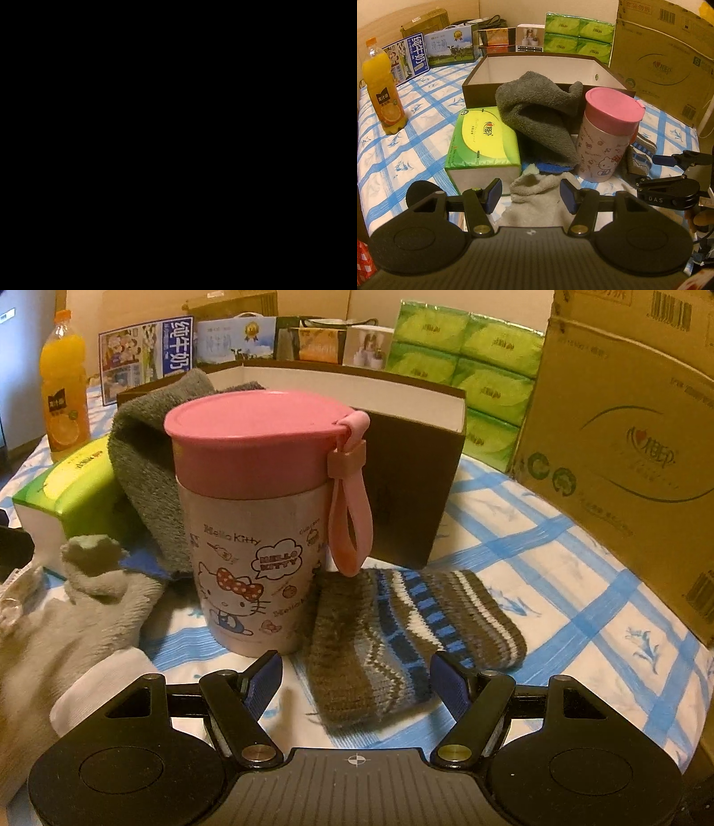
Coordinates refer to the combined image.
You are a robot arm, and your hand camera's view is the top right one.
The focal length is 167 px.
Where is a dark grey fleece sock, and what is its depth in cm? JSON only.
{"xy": [538, 116], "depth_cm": 24.1}
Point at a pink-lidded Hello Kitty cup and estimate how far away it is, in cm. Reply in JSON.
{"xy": [607, 138], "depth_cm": 20.8}
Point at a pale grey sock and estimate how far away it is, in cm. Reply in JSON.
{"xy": [533, 189], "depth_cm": 23.1}
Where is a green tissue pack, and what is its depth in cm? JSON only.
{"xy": [482, 143], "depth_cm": 21.6}
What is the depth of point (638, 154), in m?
0.287
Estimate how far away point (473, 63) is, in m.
0.743
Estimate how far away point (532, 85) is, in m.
0.236
